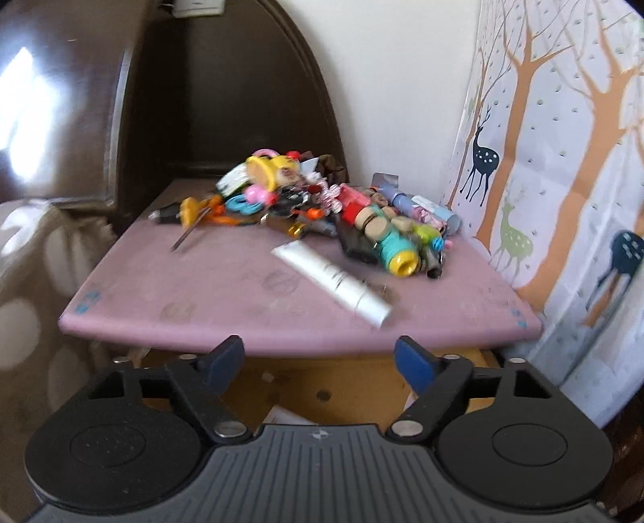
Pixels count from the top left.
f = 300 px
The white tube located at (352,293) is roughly 2 centimeters across.
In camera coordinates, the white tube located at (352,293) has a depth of 25 centimeters.
